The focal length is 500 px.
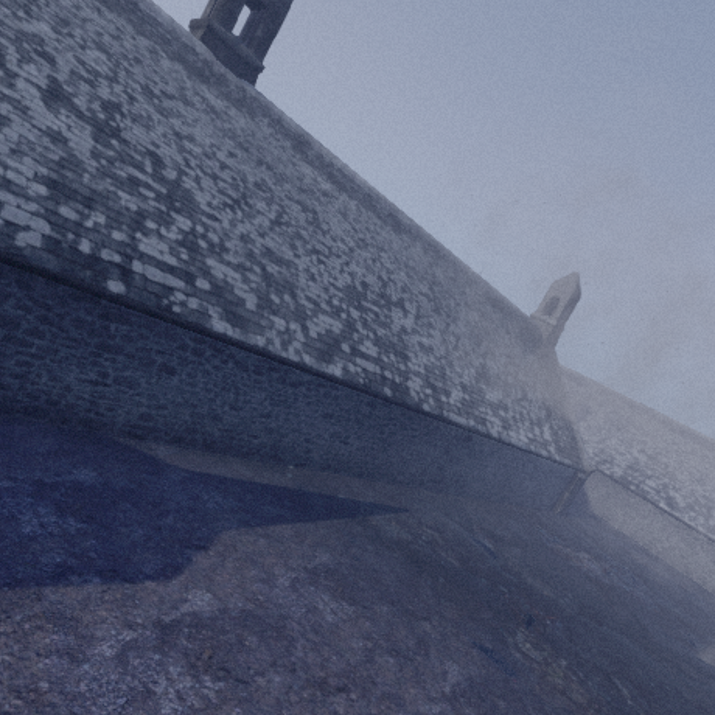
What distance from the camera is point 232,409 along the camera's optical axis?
1244cm

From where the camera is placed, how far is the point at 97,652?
598cm

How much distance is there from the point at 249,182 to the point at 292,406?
20.8 ft

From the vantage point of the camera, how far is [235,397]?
40.5ft

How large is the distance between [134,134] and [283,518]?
359 inches

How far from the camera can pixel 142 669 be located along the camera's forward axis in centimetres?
601

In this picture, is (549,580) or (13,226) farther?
(549,580)

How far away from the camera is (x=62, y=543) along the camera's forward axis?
741 centimetres

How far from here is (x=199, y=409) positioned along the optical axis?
11948mm

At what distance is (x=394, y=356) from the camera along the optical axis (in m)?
16.2

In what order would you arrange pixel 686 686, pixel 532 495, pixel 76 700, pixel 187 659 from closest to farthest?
pixel 76 700 < pixel 187 659 < pixel 686 686 < pixel 532 495

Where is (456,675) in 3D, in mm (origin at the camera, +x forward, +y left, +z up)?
(8567, -1802, -5739)

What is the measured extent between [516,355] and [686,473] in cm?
1921

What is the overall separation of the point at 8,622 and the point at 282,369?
7.66 metres

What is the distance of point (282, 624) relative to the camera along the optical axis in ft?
25.7

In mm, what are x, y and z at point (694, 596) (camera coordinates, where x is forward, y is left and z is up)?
(24431, -18197, -12900)

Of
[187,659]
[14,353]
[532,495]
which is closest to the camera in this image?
[187,659]

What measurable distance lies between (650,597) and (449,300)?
15.6 m

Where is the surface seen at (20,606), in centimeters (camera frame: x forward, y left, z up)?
(613, 386, -292)

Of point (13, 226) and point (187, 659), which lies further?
point (13, 226)

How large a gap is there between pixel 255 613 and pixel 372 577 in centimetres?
337

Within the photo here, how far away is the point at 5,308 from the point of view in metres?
9.18
